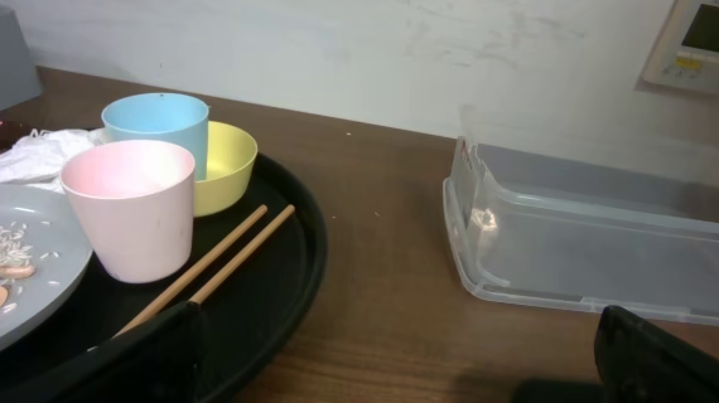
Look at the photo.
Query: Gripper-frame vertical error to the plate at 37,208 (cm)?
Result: 9 cm down
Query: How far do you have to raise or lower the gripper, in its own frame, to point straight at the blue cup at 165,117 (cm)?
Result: 3 cm down
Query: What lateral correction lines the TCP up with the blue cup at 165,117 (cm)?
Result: 21 cm to the left
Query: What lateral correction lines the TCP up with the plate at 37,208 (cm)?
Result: 29 cm to the left
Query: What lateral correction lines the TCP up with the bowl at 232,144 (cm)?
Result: 17 cm to the left
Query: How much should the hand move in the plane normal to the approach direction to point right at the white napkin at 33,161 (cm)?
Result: 31 cm to the left / 6 cm down
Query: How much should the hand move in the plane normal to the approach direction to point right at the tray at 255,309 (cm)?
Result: 10 cm to the left / 14 cm down
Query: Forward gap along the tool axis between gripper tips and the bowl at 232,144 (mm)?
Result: Around 315 mm
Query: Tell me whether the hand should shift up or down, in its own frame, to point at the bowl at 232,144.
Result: Down
